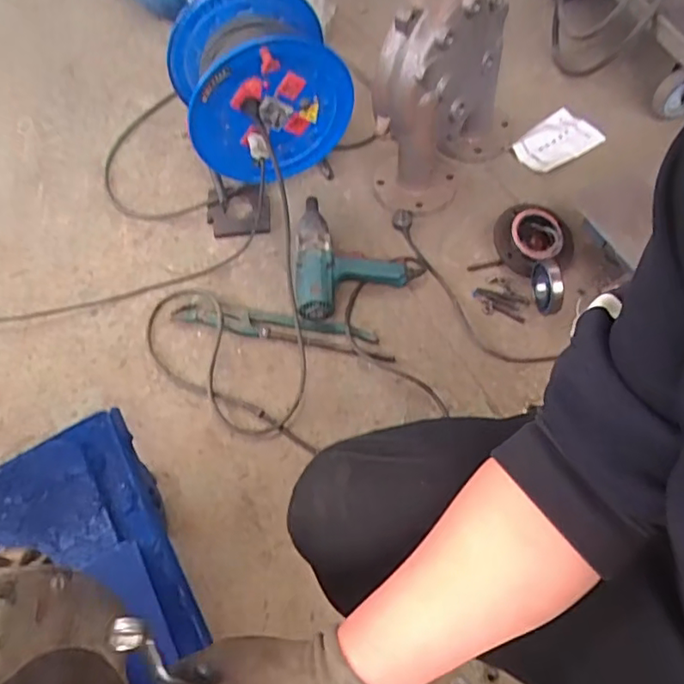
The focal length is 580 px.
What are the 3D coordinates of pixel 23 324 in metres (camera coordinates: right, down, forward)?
(-0.598, -0.033, 1.092)

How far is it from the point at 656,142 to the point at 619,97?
0.565 ft

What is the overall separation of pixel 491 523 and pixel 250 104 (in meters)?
0.919

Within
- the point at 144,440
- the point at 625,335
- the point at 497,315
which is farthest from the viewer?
the point at 497,315

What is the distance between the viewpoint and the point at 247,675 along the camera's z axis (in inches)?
15.19

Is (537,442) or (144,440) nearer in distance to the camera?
(537,442)

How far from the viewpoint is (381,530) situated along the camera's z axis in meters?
0.493

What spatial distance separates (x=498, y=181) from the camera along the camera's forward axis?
122.6cm

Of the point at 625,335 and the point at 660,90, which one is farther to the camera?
the point at 660,90

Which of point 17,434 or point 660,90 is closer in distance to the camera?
point 17,434

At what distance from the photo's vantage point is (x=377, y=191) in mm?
1238

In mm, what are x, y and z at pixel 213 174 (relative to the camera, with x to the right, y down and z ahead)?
(-261, -339, 1182)

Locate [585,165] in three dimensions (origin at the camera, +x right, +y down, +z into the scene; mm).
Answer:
(534, -387, 1276)

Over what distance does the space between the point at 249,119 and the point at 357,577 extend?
0.887 meters

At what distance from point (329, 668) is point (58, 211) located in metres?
1.153

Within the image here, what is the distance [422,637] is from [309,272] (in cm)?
73.8

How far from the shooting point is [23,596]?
1.176 feet

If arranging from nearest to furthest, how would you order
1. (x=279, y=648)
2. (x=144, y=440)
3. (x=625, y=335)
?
(x=625, y=335) → (x=279, y=648) → (x=144, y=440)

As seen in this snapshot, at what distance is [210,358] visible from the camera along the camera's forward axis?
104.9 centimetres

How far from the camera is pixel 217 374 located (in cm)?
103.6

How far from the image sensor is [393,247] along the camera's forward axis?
46.97 inches

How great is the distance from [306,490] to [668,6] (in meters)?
1.340

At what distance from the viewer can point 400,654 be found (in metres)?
0.390
